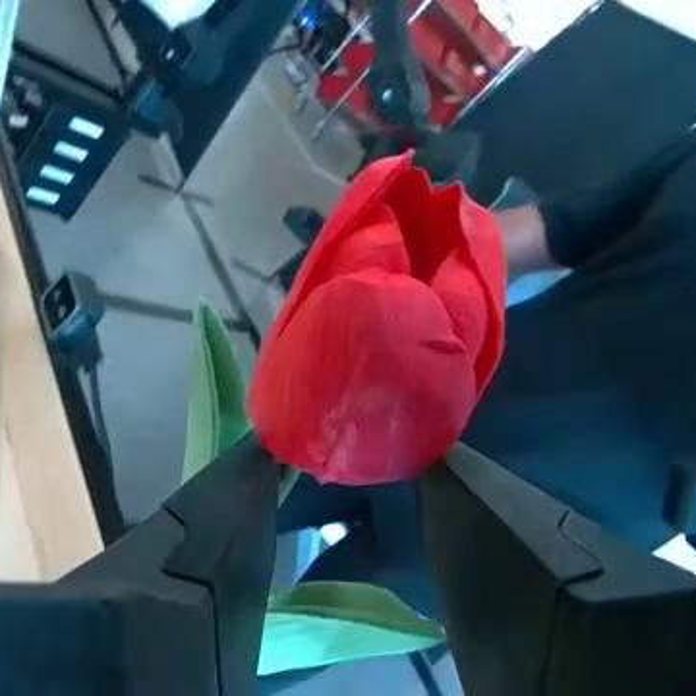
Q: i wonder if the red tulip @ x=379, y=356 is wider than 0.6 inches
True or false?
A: true
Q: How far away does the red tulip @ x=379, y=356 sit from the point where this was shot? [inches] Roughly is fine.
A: 3
